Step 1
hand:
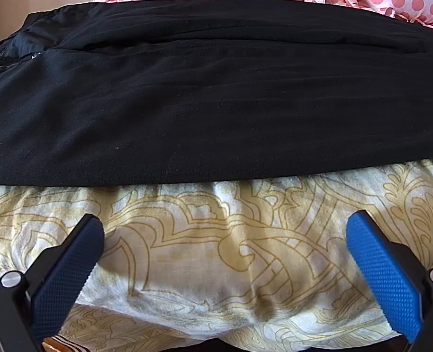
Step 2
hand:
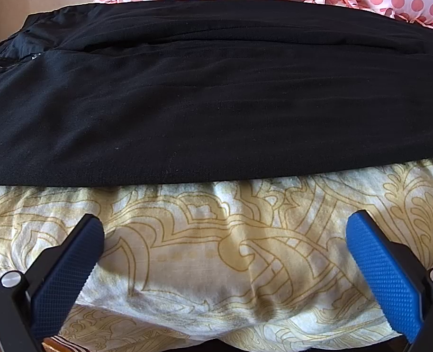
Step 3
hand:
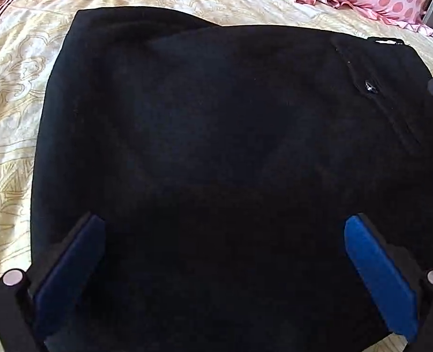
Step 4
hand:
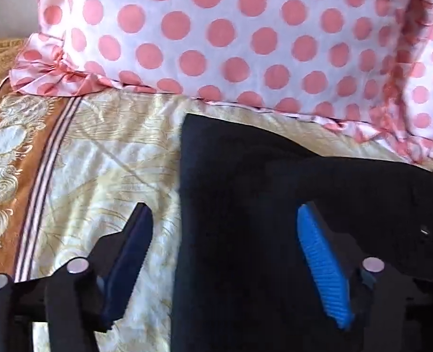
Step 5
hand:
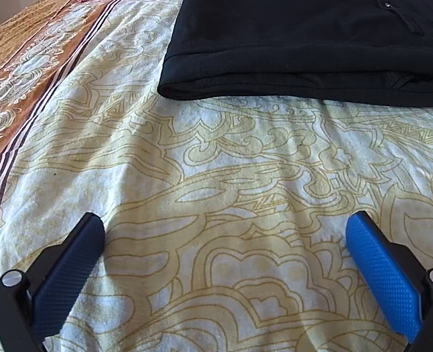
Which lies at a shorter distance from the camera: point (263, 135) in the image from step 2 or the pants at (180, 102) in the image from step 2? Point (263, 135) in the image from step 2.
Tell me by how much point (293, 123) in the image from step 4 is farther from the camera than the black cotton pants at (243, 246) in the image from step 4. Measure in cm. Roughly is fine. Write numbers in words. Fifteen centimetres.
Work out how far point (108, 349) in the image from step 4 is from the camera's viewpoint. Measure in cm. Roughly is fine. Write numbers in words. Fifteen centimetres.
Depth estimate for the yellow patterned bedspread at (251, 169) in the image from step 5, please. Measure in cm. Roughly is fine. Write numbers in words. Fourteen centimetres.
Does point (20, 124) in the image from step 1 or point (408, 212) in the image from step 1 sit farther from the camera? Point (20, 124) in the image from step 1.
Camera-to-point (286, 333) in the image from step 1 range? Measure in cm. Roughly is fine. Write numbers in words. Twelve centimetres.
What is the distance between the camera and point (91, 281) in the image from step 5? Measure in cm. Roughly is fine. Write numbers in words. Ten centimetres.
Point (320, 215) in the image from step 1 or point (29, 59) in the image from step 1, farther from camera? Point (29, 59) in the image from step 1.
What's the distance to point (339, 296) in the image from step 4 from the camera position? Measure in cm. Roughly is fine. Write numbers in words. Seven centimetres.
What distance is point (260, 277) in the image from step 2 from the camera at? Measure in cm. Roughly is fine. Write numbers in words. Ten centimetres.
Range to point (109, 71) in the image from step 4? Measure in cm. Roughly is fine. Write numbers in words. Twenty-eight centimetres.
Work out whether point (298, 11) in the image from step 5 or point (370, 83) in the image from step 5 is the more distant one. Point (298, 11) in the image from step 5.
